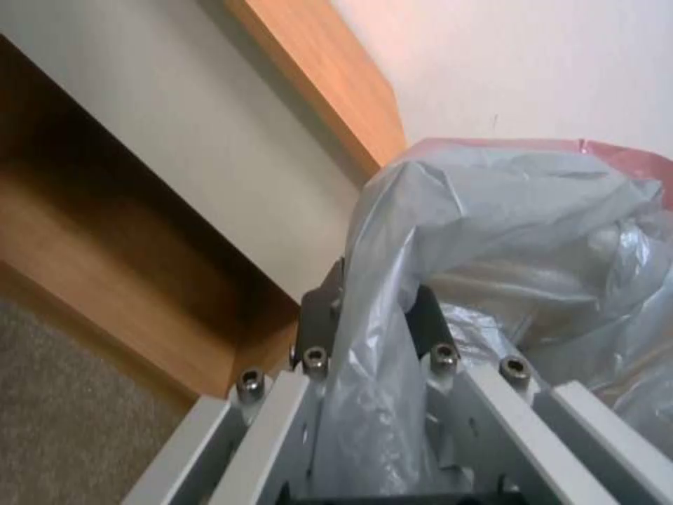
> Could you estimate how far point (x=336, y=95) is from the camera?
30.9 centimeters
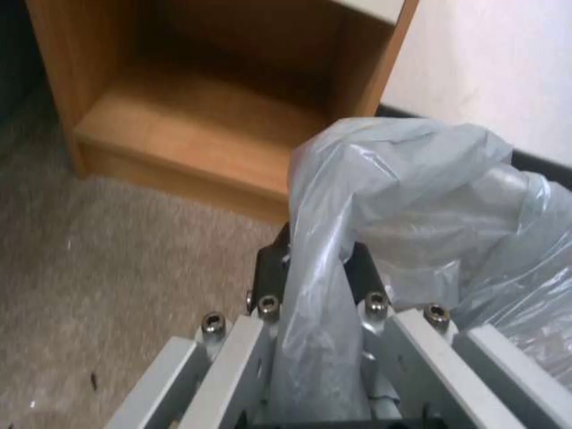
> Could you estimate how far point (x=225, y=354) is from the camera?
8.1 centimeters
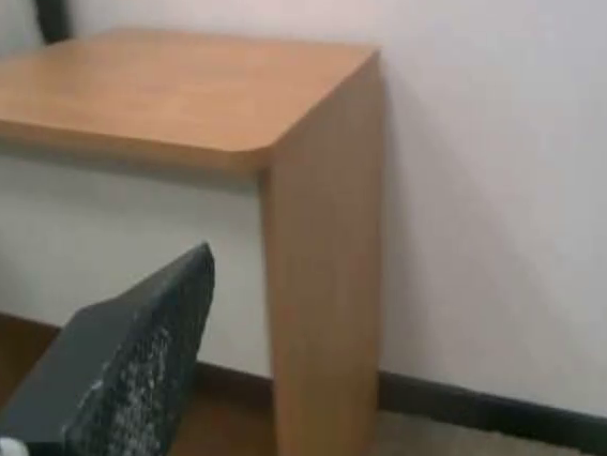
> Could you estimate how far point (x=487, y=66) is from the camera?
62.1 centimeters
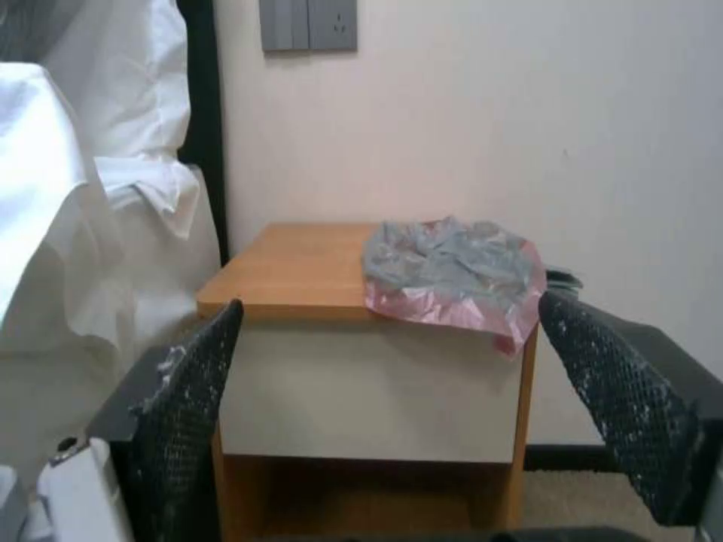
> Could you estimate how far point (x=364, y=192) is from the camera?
71.5 centimeters
